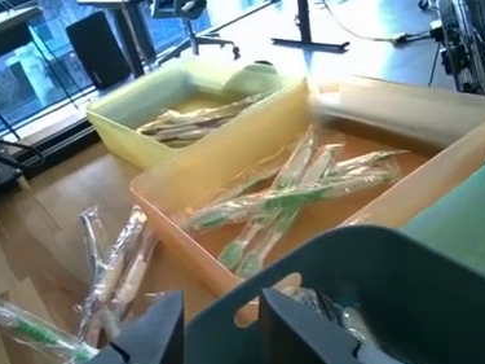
For the fingertips to be even with the dark teal bin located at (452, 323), the arm must advance 8.7 cm.
In the photo, the dark teal bin is found to the right of the gripper.
To be aimed dead at the dark teal bin, I should move in my camera view down.
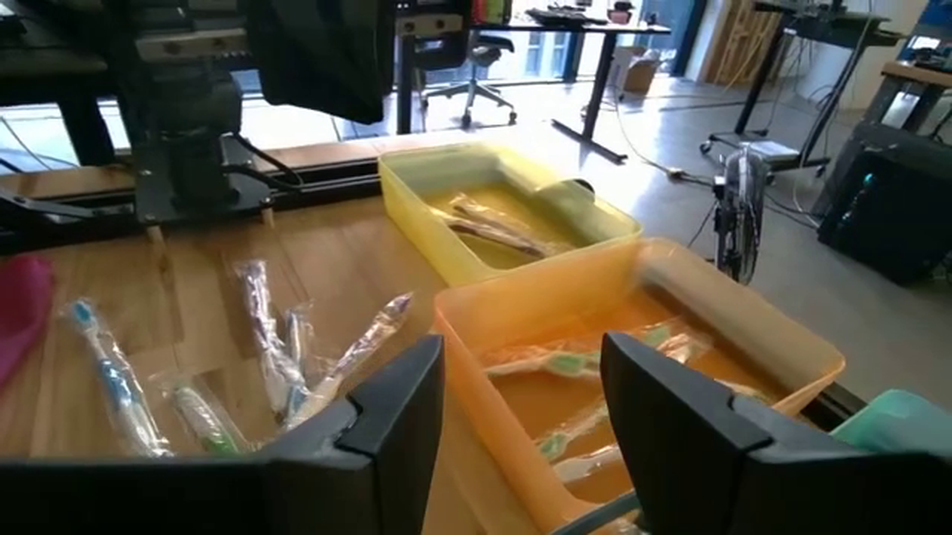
For the fingertips to be even with the toothbrush located at (134, 421), the arm must advance 15.0 cm.
In the photo, the orange bin located at (626, 284) is found to the right of the gripper.
To be aimed dead at the toothbrush located at (134, 421), I should move in my camera view down.
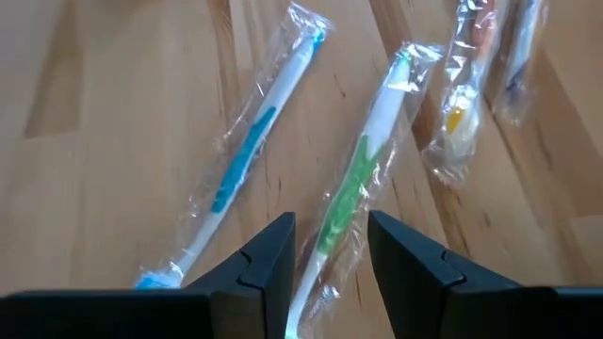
For the fingertips to be even with the toothbrush located at (380, 123), the arm must advance 6.2 cm.
In the photo, the wrapper located at (304, 28) is found to the left of the gripper.
To be aimed dead at the wrapper located at (304, 28), I should move in my camera view up.
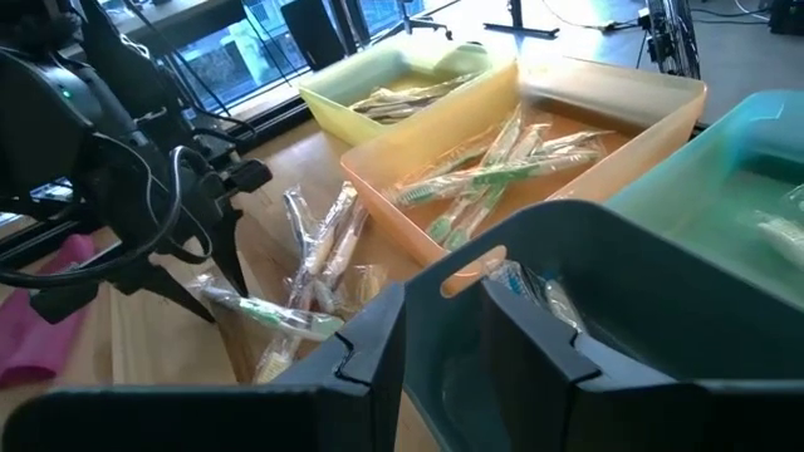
For the fingertips to be even with the orange bin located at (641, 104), the arm must advance 28.5 cm.
In the photo, the orange bin is found to the right of the gripper.
To be aimed dead at the orange bin, I should move in my camera view up.
